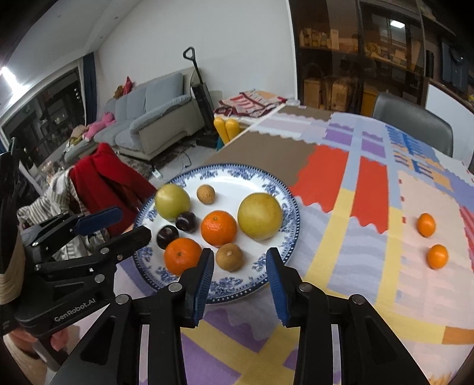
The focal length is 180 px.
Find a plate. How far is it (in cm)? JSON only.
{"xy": [233, 182], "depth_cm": 27.4}
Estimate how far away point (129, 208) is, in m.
0.420
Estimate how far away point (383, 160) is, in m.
0.282
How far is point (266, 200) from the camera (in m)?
0.184
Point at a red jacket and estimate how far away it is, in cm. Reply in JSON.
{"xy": [97, 193], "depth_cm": 34.8}
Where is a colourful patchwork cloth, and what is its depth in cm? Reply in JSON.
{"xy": [361, 181], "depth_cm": 25.0}
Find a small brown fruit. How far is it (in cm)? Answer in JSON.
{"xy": [229, 257], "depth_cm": 16.7}
